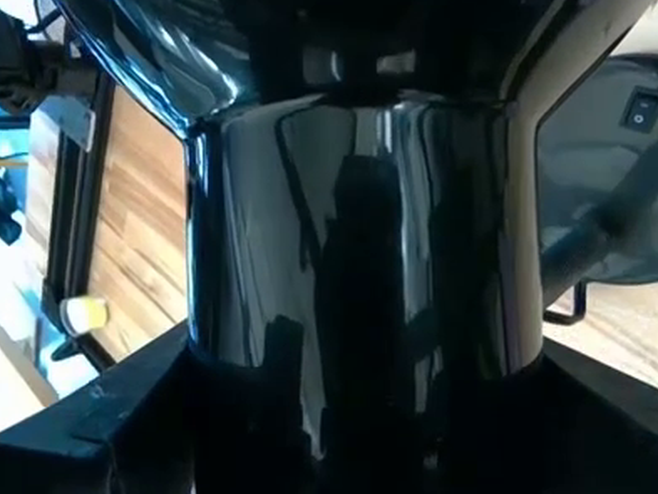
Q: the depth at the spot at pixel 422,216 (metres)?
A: 0.074 m
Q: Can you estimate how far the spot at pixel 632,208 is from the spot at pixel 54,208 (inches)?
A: 26.5 in
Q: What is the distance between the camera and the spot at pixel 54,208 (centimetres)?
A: 70.8 cm
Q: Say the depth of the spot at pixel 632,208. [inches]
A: 11.7 in
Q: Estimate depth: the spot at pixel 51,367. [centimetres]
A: 80.6 cm
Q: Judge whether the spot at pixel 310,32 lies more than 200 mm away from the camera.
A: No
